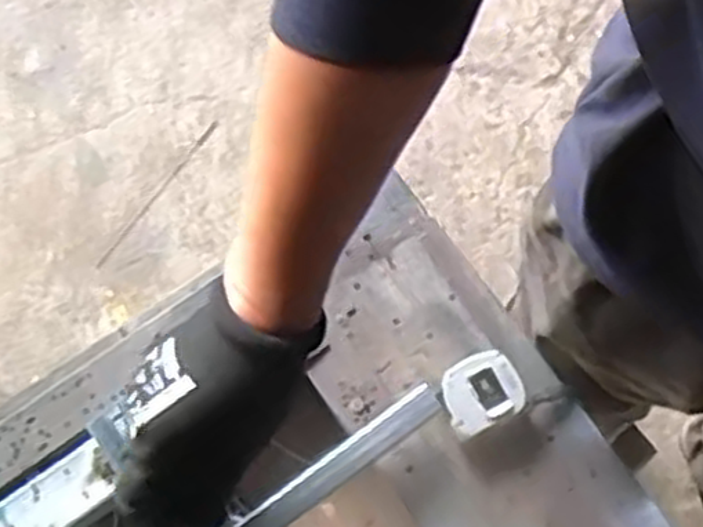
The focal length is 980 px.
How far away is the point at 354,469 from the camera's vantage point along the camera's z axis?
63.9cm

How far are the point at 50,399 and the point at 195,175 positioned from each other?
884mm

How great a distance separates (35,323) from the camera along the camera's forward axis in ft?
4.869

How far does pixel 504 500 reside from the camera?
682 millimetres

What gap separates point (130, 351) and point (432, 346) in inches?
8.73

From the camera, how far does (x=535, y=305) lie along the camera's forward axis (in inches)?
28.25

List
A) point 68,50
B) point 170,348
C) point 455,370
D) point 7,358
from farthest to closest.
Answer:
1. point 68,50
2. point 7,358
3. point 455,370
4. point 170,348

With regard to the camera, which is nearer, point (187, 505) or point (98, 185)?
point (187, 505)

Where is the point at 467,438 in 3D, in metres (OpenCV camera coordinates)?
(0.081, 0.122, 0.686)

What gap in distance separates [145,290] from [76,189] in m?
0.200

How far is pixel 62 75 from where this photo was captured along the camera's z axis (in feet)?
5.286

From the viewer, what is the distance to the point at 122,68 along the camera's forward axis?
161.7cm

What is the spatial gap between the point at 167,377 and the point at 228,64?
45.10 inches

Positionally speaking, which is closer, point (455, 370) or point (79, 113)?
point (455, 370)

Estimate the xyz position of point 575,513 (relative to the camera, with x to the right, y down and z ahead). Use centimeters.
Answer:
(16.0, 17.9, 69.6)

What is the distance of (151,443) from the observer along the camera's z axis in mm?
519

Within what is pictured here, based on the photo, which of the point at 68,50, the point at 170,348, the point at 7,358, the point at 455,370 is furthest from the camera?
the point at 68,50

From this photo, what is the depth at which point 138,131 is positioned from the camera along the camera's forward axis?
1575mm

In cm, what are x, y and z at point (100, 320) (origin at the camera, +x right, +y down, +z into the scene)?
(-37.6, 8.6, 148.3)

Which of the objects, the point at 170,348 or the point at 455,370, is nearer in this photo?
the point at 170,348

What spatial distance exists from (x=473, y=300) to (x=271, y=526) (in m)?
0.238

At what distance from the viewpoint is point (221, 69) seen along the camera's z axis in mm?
1603

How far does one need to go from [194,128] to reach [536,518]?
104.0cm
